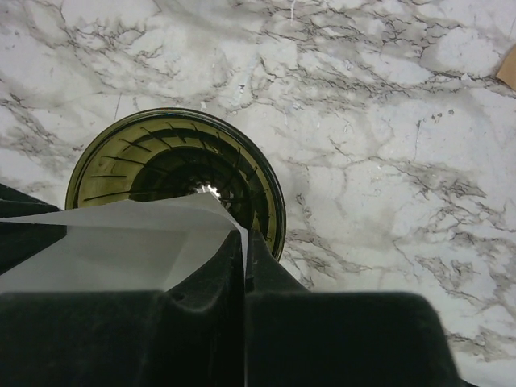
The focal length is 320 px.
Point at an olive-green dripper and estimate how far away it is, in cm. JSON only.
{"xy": [160, 153], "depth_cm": 17.5}
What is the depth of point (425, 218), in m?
0.353
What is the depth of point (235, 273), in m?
0.093
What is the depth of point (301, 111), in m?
0.343
